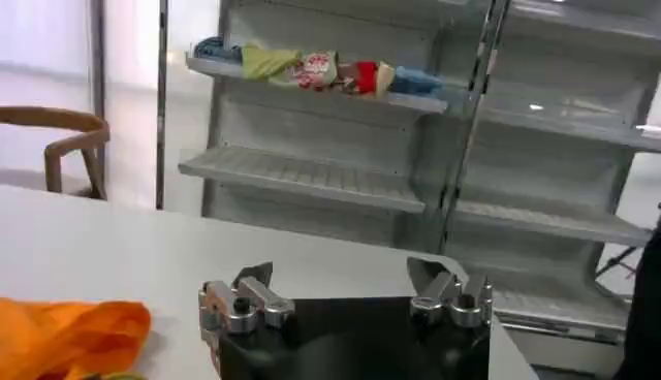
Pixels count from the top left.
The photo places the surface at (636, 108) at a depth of 124 centimeters.
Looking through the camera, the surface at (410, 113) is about 149 centimeters away.
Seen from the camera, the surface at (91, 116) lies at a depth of 164 centimeters.
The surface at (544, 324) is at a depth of 130 centimeters.
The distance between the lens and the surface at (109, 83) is 174 centimeters.
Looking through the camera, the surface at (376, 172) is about 157 centimeters away.
